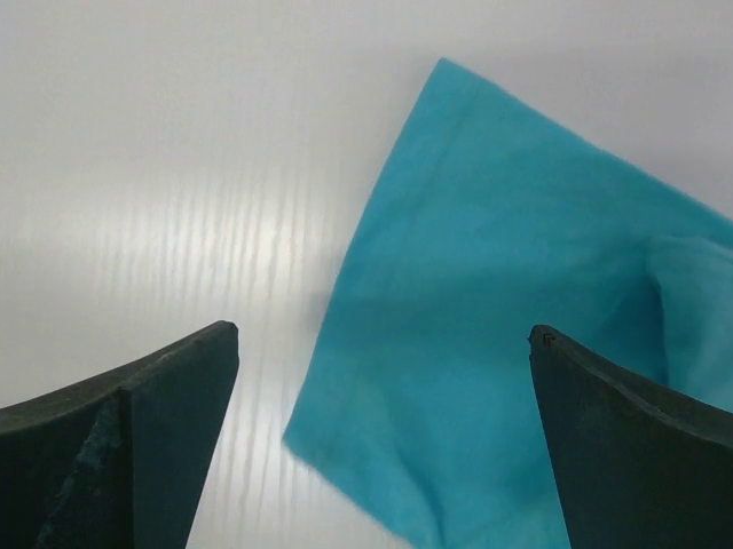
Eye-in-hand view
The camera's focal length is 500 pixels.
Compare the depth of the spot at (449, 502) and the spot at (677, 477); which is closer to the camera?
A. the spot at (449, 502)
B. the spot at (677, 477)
B

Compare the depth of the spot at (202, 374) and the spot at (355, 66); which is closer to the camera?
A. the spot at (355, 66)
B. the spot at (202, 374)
B

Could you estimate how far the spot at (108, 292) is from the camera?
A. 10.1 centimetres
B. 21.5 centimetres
B

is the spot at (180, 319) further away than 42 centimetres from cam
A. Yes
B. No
B

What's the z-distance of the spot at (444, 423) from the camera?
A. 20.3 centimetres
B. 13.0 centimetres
A

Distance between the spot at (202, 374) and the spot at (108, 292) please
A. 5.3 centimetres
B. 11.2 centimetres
B

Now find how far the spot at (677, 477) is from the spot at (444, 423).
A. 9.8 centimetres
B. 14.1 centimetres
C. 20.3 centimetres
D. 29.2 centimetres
B

